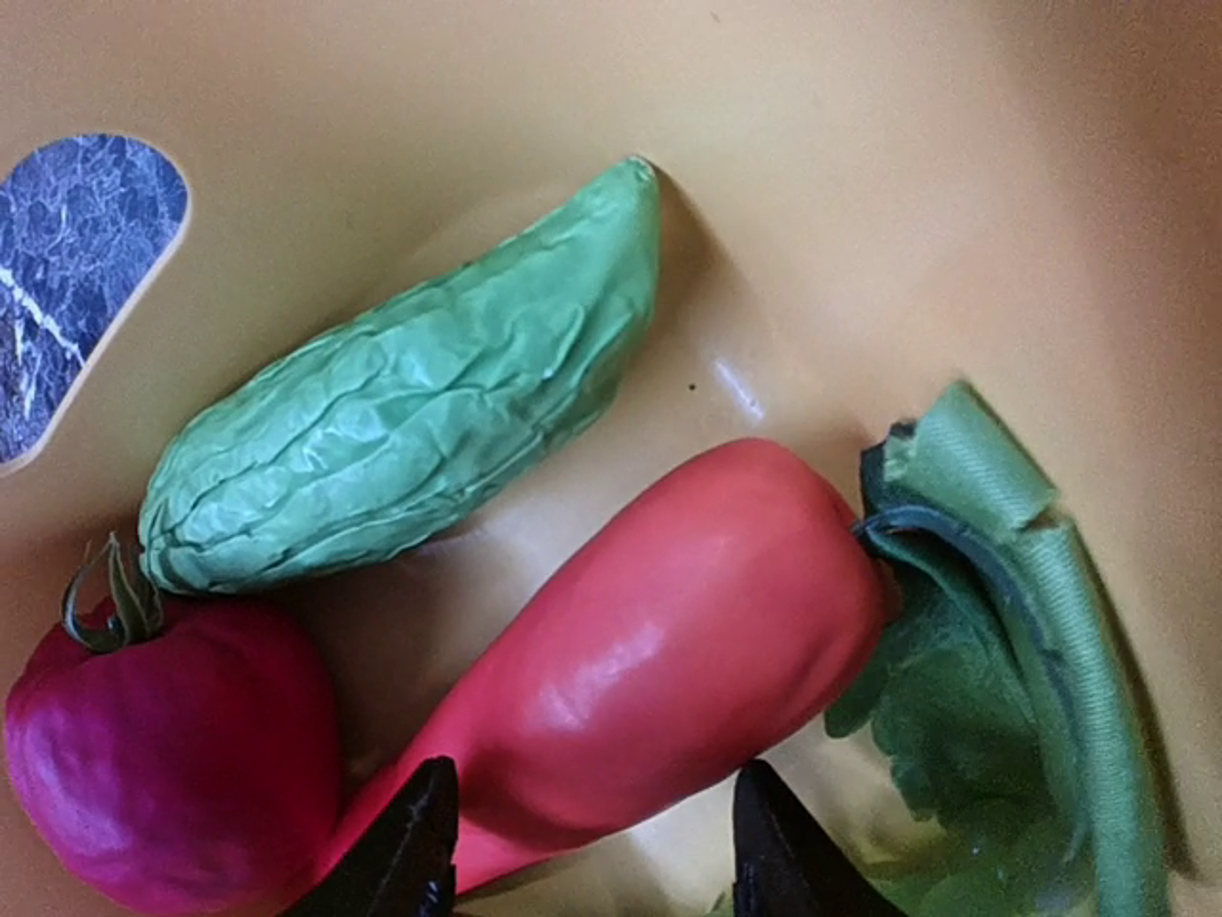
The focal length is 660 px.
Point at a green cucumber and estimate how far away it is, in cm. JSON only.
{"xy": [371, 438], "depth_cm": 9.3}
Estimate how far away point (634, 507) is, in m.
0.093
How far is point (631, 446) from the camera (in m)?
0.123
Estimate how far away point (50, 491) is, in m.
0.107
